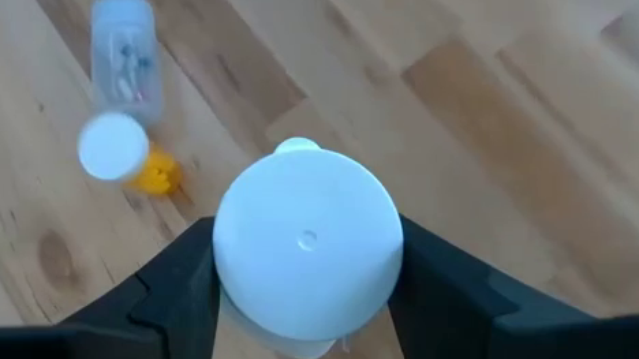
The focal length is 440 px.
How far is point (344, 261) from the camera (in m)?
0.09
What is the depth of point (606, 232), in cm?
20.2
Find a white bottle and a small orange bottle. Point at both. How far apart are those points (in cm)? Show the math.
White bottle: pixel (124, 68), depth ≈ 22.0 cm
Small orange bottle: pixel (122, 159), depth ≈ 16.8 cm
Difference across the image ≈ 4.8 cm
Depth difference = 22.0 − 16.8 = 5.2 cm
Distance = √(difference across the image² + depth difference²) = √(4.8² + 5.2²) = 7.1 cm
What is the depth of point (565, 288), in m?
0.20
